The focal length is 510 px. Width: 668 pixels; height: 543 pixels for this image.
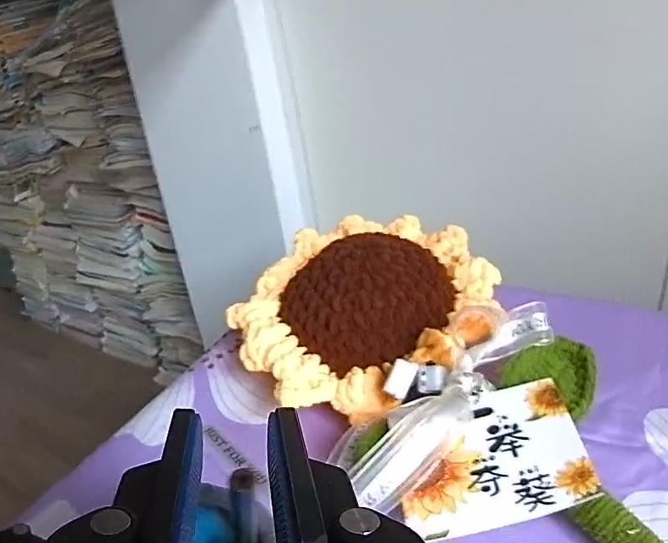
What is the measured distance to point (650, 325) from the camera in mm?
383

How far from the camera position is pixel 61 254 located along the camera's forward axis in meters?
1.23

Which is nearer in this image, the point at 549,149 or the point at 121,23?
the point at 549,149

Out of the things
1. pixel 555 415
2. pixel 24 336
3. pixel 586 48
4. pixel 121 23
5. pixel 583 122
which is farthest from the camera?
pixel 24 336

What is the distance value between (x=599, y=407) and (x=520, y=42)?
40.9cm

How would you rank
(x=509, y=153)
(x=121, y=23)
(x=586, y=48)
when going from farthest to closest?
(x=121, y=23)
(x=509, y=153)
(x=586, y=48)

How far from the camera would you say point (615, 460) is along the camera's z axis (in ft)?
0.90

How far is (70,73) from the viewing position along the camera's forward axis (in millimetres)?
890

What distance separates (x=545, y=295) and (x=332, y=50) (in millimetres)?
407

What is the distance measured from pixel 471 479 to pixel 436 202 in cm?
47.5

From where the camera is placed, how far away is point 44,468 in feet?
3.07

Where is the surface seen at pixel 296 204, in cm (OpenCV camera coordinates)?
(-5.5, -9.9, 75.4)

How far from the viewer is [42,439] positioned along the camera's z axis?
3.344 ft

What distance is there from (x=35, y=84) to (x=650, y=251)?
1207 mm

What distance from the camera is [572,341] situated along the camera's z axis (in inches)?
13.24

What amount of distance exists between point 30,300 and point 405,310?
1.50 meters

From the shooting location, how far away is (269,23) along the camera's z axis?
0.64 meters

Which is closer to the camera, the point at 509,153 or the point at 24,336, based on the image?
the point at 509,153

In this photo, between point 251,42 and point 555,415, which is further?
point 251,42

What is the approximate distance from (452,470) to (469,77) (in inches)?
18.61

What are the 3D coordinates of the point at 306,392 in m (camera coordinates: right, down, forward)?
(-0.016, 0.076, 0.319)

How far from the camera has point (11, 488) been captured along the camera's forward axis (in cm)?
87.9

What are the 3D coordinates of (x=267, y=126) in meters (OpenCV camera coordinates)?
(-0.085, -0.197, 0.673)
